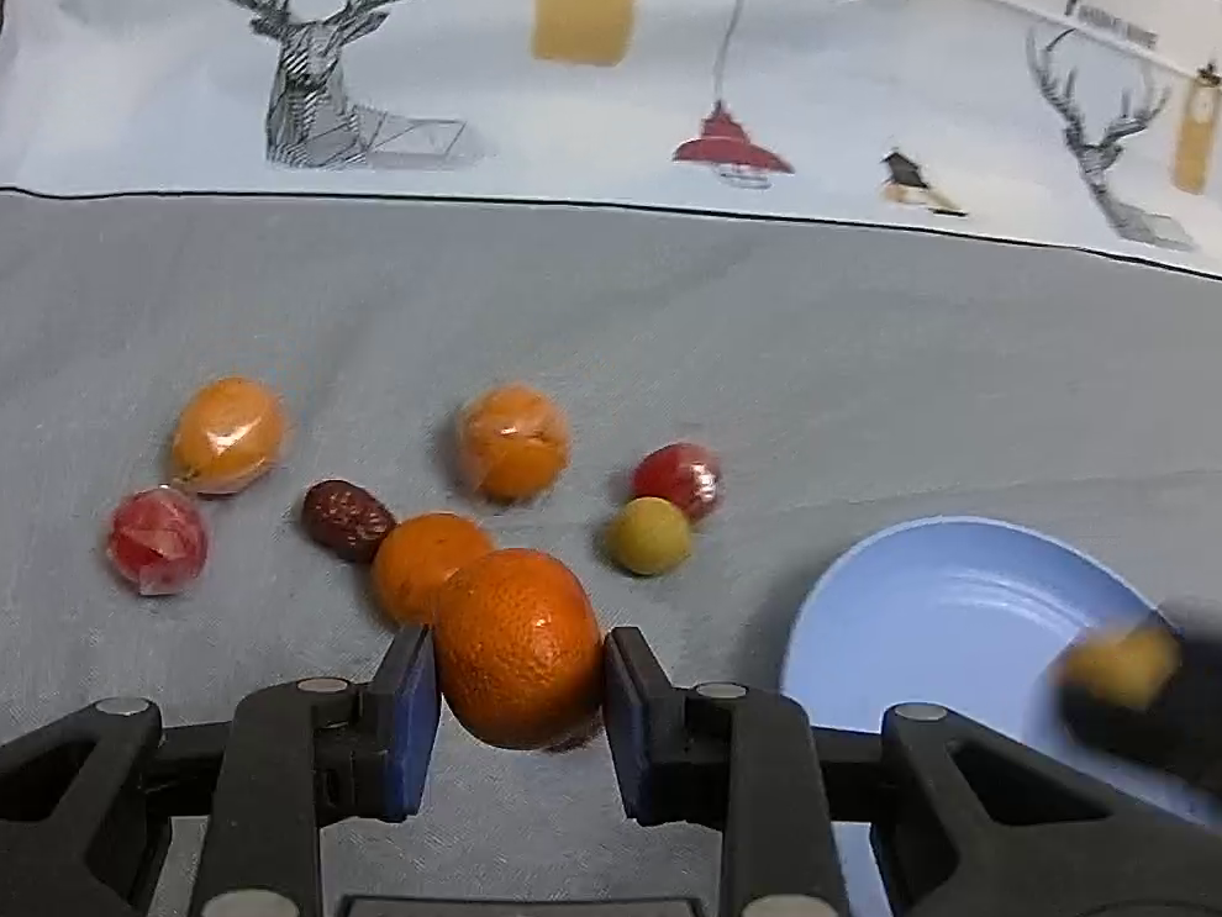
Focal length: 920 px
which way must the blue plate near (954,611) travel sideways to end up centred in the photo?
left

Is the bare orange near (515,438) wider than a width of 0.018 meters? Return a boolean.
true

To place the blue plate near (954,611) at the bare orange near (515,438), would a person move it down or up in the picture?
up

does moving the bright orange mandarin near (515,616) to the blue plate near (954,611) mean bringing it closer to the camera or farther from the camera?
farther

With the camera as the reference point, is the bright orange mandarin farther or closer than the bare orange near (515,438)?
closer

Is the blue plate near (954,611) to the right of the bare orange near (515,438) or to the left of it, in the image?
right

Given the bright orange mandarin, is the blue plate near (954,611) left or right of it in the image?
right

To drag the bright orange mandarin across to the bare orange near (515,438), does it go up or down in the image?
up

